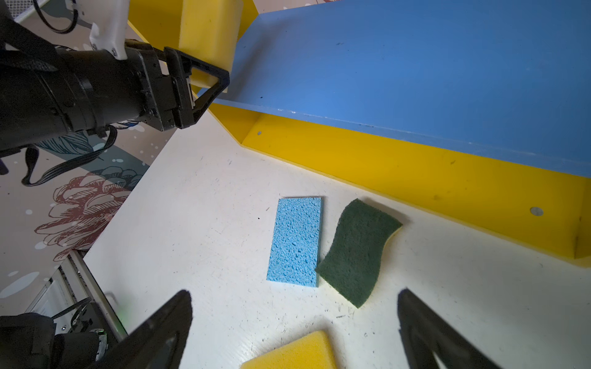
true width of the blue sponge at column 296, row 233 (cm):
7.2
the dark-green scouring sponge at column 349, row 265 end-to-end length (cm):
10.9
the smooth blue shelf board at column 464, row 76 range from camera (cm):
17.6
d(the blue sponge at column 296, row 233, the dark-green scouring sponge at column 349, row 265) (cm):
8.9
